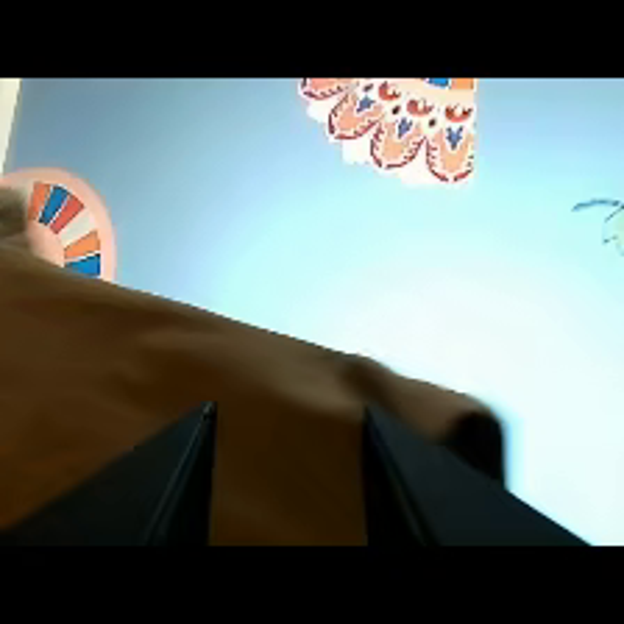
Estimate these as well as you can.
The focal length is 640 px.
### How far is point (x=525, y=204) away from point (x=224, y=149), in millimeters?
About 271 mm

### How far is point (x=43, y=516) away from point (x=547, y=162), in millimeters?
About 492 mm

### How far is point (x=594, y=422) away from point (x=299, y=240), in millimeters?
About 264 mm

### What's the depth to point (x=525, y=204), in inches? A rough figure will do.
About 19 in

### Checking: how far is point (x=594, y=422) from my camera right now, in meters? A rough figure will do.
About 0.43 m

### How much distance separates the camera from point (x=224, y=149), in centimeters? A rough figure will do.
About 60 cm

